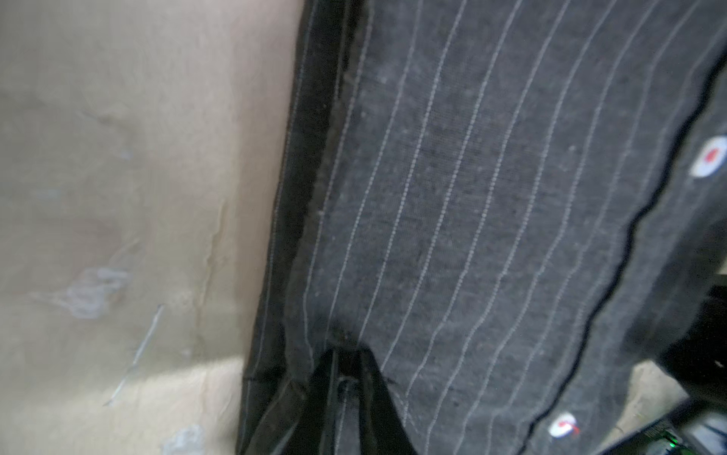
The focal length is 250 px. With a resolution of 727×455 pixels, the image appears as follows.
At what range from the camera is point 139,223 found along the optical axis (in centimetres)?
7.6

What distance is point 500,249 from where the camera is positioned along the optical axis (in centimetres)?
9.1

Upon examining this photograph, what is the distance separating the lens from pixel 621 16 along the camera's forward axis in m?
0.073

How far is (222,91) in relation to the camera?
2.89 inches

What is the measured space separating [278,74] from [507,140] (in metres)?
0.074

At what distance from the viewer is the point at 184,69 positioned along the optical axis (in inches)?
2.73

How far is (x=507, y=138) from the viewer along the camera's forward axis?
0.263 ft

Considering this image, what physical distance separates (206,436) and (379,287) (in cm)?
9.2

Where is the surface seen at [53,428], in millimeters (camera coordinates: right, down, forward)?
(-99, 66, 85)

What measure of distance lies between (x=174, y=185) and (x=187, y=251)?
2.1cm

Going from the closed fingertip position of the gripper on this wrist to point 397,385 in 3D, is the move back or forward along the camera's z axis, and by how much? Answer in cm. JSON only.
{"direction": "forward", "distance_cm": 2.5}

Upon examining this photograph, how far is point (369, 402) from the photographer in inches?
2.82

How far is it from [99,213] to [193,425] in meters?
0.085

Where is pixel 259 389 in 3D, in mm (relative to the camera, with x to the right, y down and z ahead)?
(-36, 64, 102)

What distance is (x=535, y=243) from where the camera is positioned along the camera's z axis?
0.091 meters

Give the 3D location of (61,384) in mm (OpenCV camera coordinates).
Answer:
(-93, 50, 82)

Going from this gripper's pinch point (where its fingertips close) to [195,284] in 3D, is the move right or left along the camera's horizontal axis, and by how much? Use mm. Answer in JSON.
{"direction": "left", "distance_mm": 51}

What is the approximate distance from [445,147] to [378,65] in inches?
1.20

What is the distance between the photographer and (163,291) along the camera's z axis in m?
0.084

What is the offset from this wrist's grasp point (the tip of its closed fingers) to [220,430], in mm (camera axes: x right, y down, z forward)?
(-53, 32, 13)

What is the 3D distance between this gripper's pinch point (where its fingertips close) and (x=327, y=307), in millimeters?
21

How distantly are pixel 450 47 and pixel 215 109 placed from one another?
2.70 inches
